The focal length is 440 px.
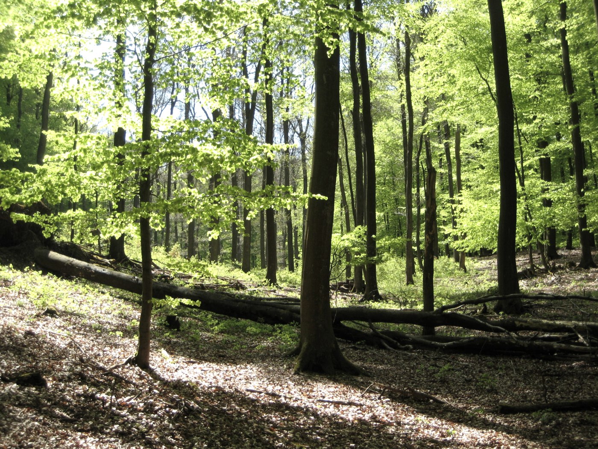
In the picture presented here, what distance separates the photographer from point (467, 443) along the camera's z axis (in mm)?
4789

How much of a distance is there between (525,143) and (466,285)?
284 inches

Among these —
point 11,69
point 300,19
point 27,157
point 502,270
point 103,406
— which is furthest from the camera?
point 27,157

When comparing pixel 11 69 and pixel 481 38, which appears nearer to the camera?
pixel 11 69

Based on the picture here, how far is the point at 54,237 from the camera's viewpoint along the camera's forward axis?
42.2 feet

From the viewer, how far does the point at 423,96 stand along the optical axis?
66.6 ft

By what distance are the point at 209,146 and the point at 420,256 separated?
24893 millimetres

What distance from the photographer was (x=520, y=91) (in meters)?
15.8

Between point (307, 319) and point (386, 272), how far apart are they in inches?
633

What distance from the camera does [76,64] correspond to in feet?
16.2

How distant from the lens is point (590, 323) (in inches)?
318

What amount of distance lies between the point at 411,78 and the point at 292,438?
18065 mm

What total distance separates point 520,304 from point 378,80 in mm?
16495

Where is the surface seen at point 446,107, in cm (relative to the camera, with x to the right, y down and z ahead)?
(572, -452, 1691)

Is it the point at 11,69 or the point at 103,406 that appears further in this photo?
the point at 11,69

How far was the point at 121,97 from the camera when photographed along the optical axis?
5172 mm

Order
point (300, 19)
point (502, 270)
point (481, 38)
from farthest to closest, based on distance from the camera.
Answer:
point (481, 38) → point (502, 270) → point (300, 19)

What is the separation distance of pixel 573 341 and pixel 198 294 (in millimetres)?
8017

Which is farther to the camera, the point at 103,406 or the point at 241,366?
the point at 241,366

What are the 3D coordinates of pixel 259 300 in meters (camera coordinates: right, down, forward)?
(-0.97, 1.87, 10.65)

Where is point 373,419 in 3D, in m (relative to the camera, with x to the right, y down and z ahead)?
(0.94, 2.44, 5.46)

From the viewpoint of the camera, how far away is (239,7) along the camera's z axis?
17.4 ft

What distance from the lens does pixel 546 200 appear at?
20.9 meters
